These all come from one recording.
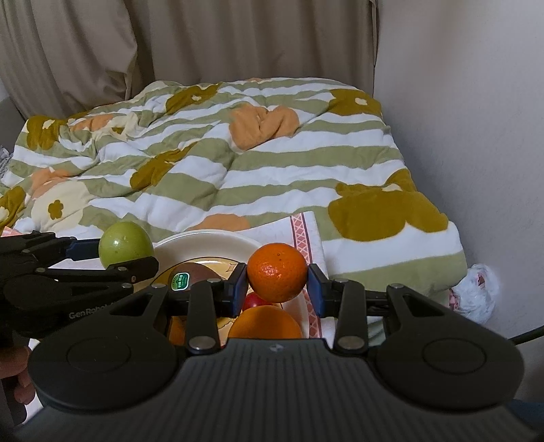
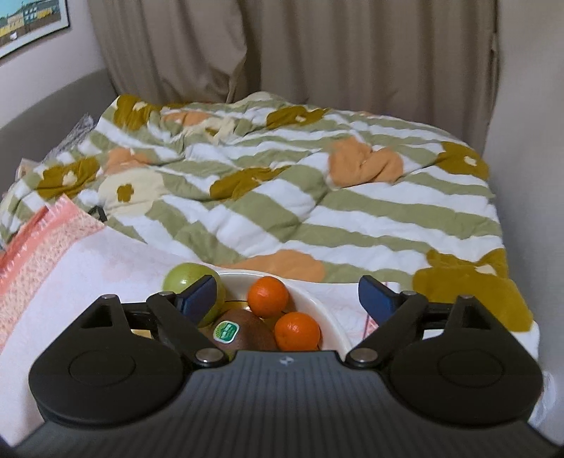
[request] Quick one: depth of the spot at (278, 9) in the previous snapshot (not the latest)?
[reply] Seen from the camera, the spot at (278, 9) in the previous snapshot (not the latest) lies at a depth of 882 millimetres.
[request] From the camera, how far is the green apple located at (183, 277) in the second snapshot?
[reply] The range from the camera to the green apple located at (183, 277) in the second snapshot is 196 millimetres.
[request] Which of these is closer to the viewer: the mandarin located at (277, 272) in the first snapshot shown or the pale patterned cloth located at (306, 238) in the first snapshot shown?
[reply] Comparing how far the mandarin located at (277, 272) in the first snapshot shown and the pale patterned cloth located at (306, 238) in the first snapshot shown are from the camera, the nearer is the mandarin.
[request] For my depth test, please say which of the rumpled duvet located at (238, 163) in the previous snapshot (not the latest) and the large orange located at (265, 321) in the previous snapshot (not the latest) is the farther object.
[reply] Checking the rumpled duvet located at (238, 163) in the previous snapshot (not the latest) against the large orange located at (265, 321) in the previous snapshot (not the latest), the farther from the camera turns out to be the rumpled duvet.
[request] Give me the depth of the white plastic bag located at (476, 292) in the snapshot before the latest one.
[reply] The z-distance from the camera to the white plastic bag located at (476, 292) in the snapshot before the latest one is 447 millimetres.
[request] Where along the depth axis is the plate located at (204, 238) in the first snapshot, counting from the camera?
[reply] From the lens, the plate located at (204, 238) in the first snapshot is about 262 millimetres away.
